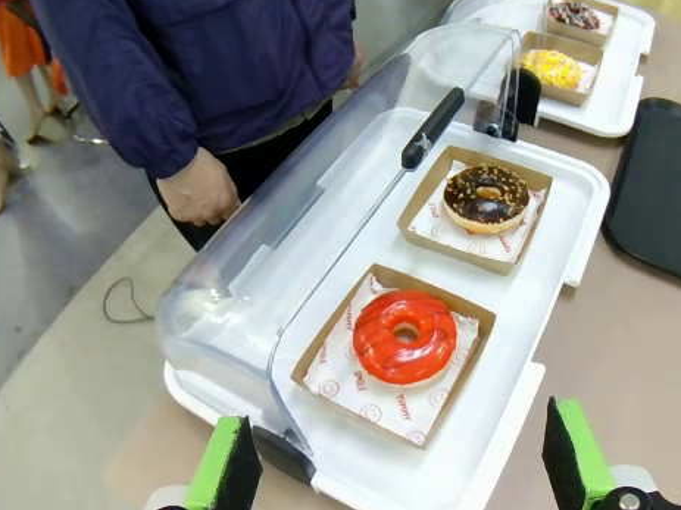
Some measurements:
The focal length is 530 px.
**Question:** Quick one: depth of pixel (175, 356)? Measure in centimetres.
**Answer:** That's 37.4 cm.

**Question:** What is the direct line distance between pixel (175, 356) and pixel (302, 500)? Measure in centimetres.
**Answer:** Straight line: 15.8 cm.

**Question:** distance from camera to pixel (302, 500)? Measure in centimetres.
**Answer:** I'd say 40.5 cm.

